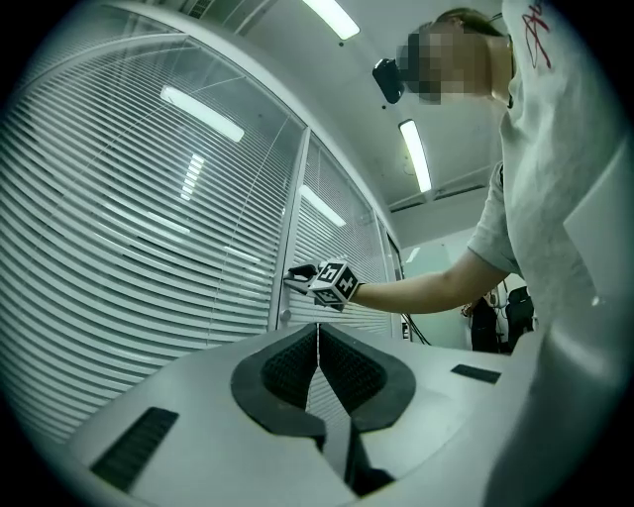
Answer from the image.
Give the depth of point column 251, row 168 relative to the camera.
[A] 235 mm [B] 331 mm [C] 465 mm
C
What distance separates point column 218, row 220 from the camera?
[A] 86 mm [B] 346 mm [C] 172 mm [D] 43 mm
B
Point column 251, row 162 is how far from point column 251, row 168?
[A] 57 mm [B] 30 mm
B
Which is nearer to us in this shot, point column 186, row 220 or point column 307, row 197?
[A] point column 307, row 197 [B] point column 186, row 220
B
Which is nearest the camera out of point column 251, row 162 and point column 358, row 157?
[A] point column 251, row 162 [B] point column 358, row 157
A
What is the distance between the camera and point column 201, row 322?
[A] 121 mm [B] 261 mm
B
